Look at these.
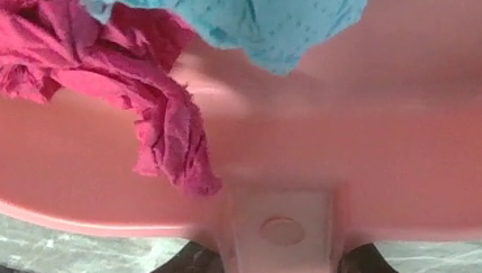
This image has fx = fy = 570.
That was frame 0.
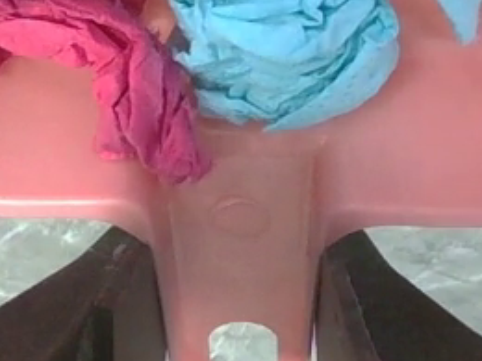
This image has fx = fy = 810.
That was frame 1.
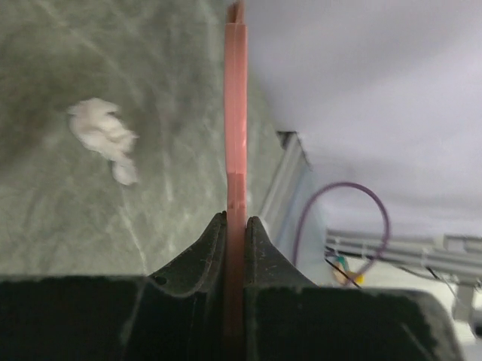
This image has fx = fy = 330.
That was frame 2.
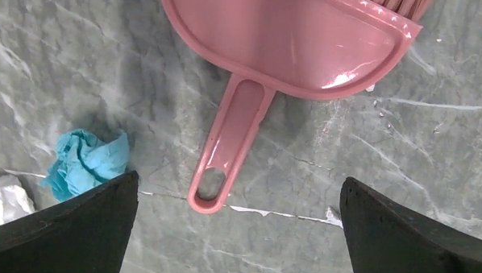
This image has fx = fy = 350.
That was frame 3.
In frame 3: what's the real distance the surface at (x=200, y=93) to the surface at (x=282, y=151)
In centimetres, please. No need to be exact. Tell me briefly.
About 5 centimeters.
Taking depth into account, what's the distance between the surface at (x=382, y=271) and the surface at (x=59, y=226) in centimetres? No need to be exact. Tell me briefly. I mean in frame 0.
The distance is about 6 centimeters.
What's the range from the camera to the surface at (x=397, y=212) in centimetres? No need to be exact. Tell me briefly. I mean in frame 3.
It's about 10 centimeters away.
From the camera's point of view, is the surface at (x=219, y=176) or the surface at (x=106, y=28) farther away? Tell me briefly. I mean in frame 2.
The surface at (x=219, y=176), by depth.
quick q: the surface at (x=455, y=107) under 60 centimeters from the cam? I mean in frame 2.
yes
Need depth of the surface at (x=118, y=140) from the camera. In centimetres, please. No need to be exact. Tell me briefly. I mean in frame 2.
Roughly 23 centimeters from the viewpoint.
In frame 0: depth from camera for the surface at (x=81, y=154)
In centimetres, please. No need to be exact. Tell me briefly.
12 centimeters, roughly.
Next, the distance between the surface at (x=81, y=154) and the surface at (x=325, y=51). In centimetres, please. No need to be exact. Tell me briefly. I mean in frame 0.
roughly 5 centimeters
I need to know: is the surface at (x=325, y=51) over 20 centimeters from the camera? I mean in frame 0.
no
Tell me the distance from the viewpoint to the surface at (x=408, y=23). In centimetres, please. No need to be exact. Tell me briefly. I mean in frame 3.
Its depth is about 15 centimeters.
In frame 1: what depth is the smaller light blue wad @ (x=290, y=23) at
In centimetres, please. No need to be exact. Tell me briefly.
The depth is 10 centimeters.
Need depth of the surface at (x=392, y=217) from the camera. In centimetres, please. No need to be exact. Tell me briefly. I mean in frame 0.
Roughly 11 centimeters.
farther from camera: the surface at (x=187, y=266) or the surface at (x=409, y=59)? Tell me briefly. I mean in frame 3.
That's the surface at (x=187, y=266).
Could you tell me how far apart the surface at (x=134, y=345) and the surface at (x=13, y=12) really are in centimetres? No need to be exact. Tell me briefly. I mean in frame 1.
The distance is about 5 centimeters.
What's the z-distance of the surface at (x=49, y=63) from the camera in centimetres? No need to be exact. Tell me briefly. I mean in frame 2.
That's 19 centimeters.
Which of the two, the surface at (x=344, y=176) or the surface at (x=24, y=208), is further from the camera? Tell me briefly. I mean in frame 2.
The surface at (x=344, y=176), it's more distant.
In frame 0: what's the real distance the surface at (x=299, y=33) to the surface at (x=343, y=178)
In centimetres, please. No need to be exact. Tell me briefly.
It comes to 4 centimeters.
